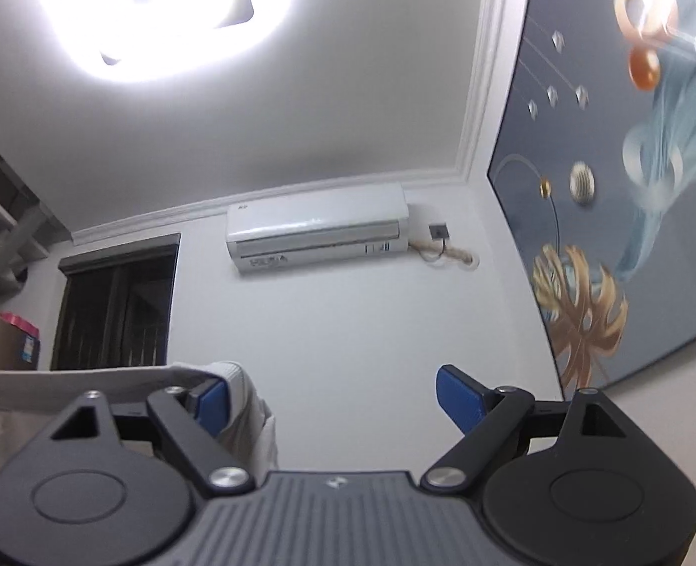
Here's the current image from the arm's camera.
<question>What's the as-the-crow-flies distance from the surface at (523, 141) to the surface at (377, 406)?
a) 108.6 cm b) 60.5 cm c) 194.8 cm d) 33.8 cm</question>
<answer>a)</answer>
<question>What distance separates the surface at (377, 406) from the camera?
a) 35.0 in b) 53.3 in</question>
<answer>b)</answer>
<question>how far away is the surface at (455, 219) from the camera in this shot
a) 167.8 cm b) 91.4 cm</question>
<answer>a)</answer>
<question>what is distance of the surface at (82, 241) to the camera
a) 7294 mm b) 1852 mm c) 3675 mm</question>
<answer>b)</answer>
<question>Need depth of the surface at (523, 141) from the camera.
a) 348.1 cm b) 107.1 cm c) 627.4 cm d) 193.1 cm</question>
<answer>b)</answer>
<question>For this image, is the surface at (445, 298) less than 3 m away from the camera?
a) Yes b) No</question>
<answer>a)</answer>
